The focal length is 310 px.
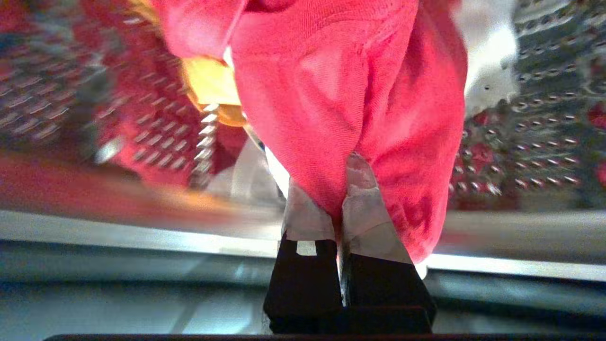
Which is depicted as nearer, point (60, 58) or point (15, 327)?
point (15, 327)

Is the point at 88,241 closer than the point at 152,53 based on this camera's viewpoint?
Yes

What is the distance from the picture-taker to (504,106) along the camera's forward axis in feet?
0.759

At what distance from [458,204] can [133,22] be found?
29.4 centimetres

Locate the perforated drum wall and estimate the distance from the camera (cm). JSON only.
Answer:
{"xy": [544, 118], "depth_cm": 21.5}

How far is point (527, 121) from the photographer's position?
0.220 metres

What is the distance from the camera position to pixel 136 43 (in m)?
0.248

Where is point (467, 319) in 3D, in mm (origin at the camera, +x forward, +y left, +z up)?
(202, -108, -98)

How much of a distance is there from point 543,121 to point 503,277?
112mm

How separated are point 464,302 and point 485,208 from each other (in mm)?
66

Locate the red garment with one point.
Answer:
[331,94]

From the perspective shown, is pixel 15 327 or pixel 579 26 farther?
pixel 579 26

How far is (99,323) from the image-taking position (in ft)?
0.557

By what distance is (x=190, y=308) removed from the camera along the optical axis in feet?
0.652

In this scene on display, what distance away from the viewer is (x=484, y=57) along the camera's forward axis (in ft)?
0.777

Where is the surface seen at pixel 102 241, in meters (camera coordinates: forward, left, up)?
(0.182, 0.120, -0.041)

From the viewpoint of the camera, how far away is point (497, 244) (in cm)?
20.0

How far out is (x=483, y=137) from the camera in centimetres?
23.4

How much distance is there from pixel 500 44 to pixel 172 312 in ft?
0.987
